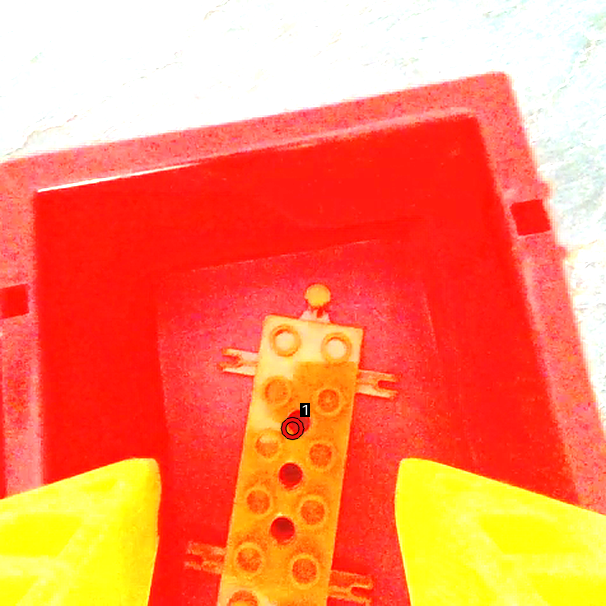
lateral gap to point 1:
Right by 0.4 cm.
